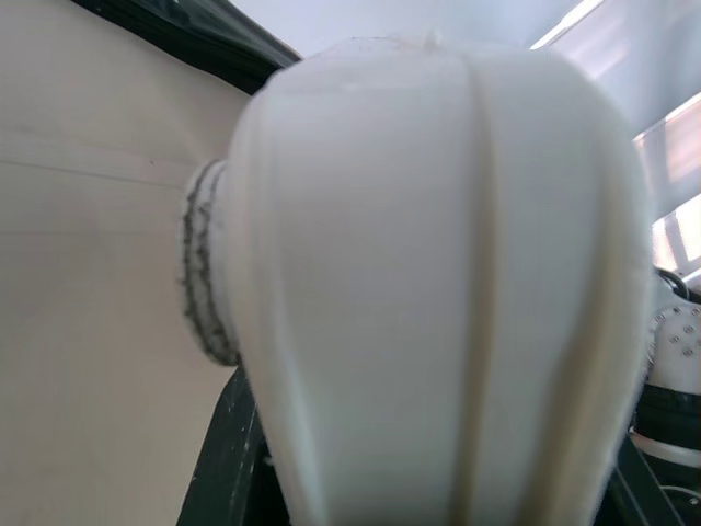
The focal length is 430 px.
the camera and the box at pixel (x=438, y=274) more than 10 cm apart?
No.

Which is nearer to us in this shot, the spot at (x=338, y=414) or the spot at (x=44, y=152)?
Weighing the spot at (x=338, y=414) against the spot at (x=44, y=152) for camera distance, the nearer is the spot at (x=338, y=414).

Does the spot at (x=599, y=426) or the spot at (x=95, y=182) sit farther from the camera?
Of the spot at (x=599, y=426) and the spot at (x=95, y=182), the one farther from the camera is the spot at (x=95, y=182).

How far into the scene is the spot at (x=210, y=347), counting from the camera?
In this image, the depth of the spot at (x=210, y=347) is roughly 6.6 cm.

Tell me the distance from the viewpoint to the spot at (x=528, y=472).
In camera coordinates, the spot at (x=528, y=472) has a depth of 6.3 cm.

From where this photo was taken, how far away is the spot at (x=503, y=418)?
The spot at (x=503, y=418) appears at a camera distance of 6.1 cm.

